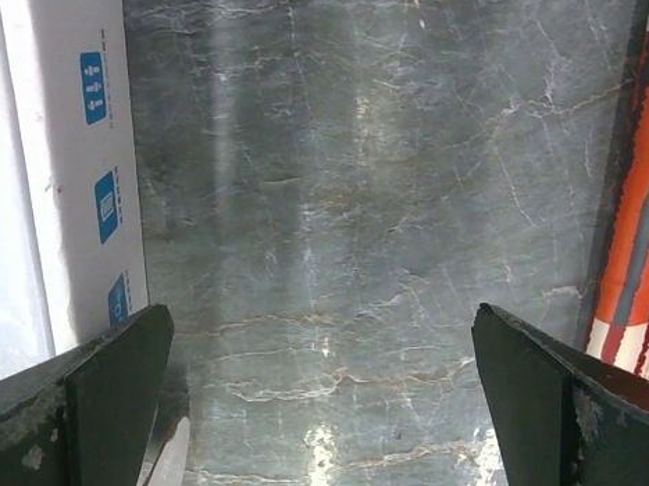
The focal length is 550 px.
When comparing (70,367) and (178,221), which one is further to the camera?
(178,221)

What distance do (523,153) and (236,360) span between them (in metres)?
0.120

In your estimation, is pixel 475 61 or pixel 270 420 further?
pixel 270 420

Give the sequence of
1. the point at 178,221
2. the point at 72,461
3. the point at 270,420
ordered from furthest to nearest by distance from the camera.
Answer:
1. the point at 270,420
2. the point at 178,221
3. the point at 72,461

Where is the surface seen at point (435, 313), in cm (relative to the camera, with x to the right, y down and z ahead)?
(3.9, 2.5, 19.2)

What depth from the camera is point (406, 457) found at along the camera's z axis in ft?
0.703

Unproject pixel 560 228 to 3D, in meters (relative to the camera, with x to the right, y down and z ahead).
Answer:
(0.080, -0.005, 0.182)

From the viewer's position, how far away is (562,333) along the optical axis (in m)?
0.198

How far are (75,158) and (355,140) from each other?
0.265 feet

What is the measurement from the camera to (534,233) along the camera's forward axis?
18.3 cm

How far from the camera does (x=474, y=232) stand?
181 millimetres

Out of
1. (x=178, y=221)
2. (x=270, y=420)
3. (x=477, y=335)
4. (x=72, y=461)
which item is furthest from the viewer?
(x=270, y=420)

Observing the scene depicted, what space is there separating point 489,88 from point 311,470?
6.13 inches

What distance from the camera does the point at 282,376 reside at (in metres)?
0.198

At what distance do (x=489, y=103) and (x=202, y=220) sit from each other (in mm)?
97

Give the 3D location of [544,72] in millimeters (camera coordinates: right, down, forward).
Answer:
(67, -52, 164)

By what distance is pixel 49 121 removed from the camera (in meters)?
0.111

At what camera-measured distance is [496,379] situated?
0.132 meters

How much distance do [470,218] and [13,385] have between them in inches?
5.41

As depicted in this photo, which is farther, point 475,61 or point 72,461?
point 475,61

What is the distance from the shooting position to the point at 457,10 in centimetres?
15.6

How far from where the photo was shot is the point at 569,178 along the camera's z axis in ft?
0.578

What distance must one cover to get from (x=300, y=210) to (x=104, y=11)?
7.8 cm
